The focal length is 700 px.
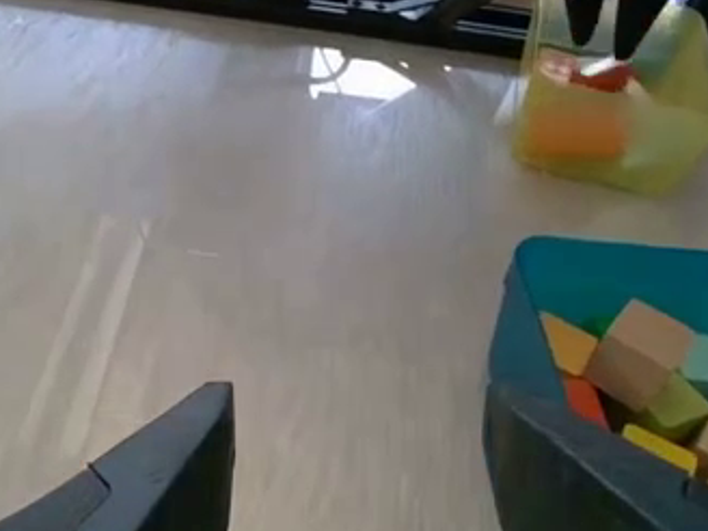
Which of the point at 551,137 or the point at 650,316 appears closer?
the point at 650,316

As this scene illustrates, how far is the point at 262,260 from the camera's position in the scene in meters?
0.398

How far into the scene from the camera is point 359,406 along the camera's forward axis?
0.334m

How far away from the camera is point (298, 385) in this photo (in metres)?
0.337

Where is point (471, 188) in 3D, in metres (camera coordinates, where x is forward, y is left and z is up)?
(0.485, -0.077, 0.051)

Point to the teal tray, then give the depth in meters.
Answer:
(616, 264), 0.350 meters

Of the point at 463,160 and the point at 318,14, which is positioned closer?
the point at 463,160

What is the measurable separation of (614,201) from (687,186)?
2.71 inches

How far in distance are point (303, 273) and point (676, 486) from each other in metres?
0.329

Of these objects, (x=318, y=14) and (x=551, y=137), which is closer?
(x=551, y=137)

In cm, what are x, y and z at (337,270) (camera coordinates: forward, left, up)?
(40.2, 1.0, -0.3)

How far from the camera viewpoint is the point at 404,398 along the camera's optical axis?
34.3cm

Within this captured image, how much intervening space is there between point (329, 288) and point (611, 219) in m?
0.211

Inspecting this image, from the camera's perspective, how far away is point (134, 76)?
523mm

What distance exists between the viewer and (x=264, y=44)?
0.592m

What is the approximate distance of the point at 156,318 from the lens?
0.352 metres

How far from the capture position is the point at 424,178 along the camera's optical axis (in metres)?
0.484

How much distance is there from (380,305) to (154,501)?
1.067 feet
